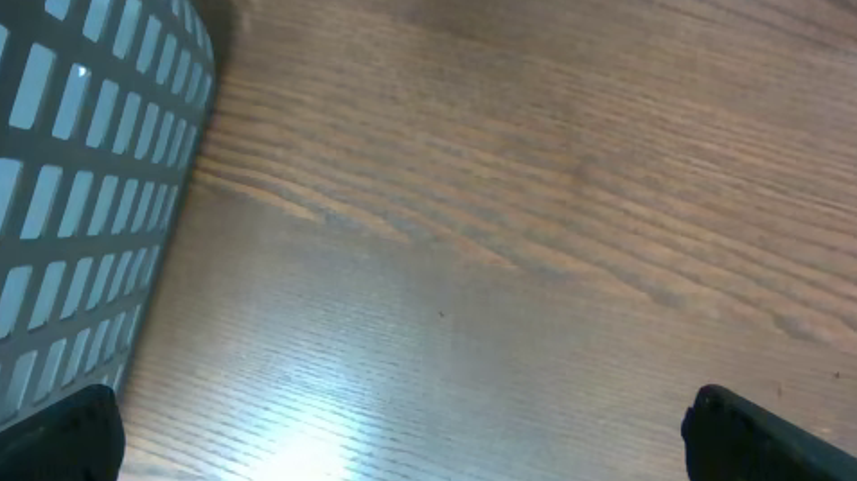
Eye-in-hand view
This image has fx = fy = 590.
Input: How much should the hand move in the plane normal to the approach direction to point right at the grey lattice basket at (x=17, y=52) in millimeters? Use a full sentence.
Output: To face the grey lattice basket head-on, the hand should translate 111mm to the left and 40mm up.
Input: How far forward along the gripper's axis does the grey lattice basket sit relative to the gripper's fingertips in millimeters? Use a full sentence.
Output: The approach-axis offset between the TCP and the grey lattice basket is 102mm.
